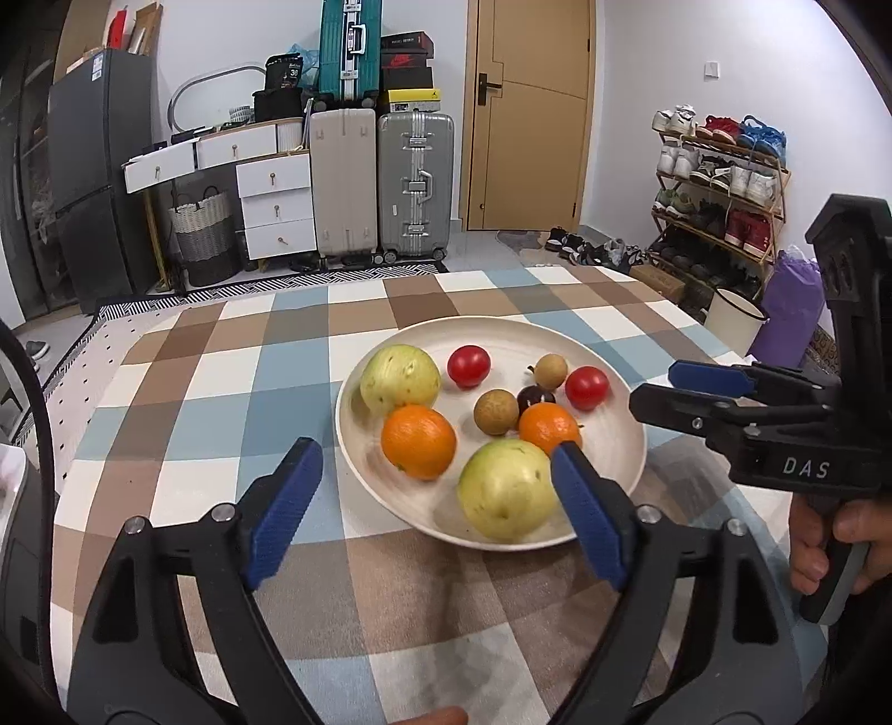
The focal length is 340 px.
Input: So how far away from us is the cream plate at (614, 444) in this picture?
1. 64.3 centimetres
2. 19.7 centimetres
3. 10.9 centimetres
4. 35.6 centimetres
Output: 2. 19.7 centimetres
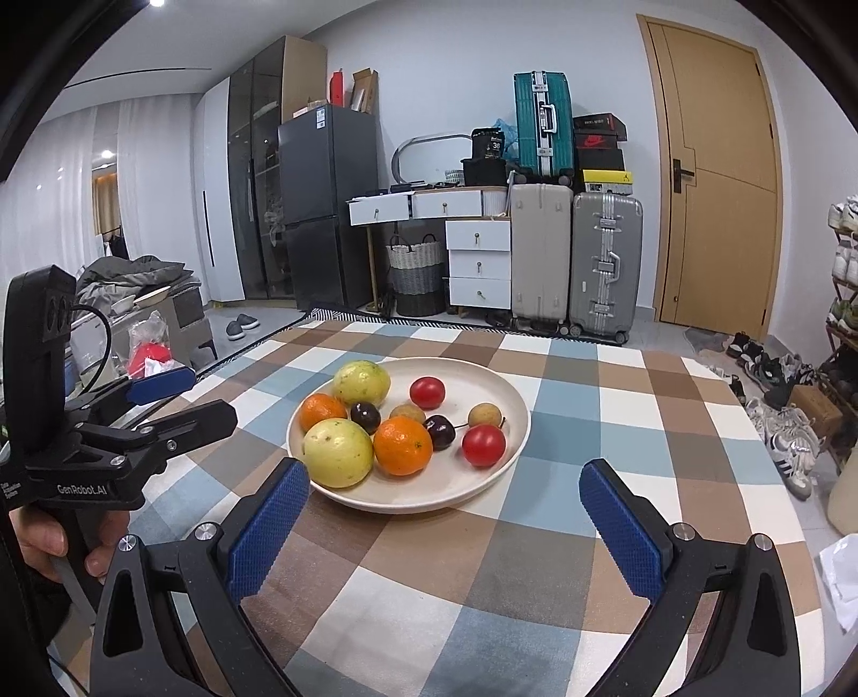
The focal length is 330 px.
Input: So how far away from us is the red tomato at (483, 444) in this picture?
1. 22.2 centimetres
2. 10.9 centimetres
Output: 1. 22.2 centimetres
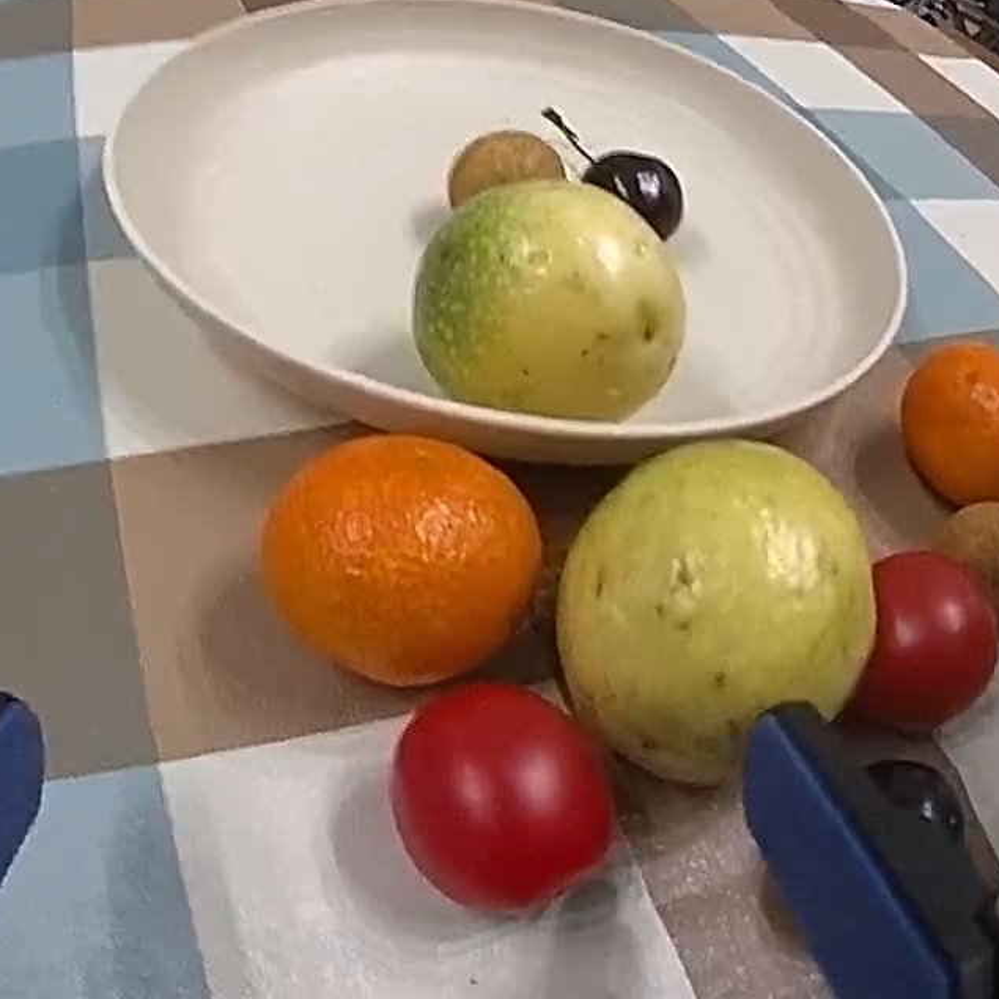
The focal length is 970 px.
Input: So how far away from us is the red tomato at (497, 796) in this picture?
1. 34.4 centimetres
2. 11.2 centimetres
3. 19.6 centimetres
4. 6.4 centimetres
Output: 2. 11.2 centimetres
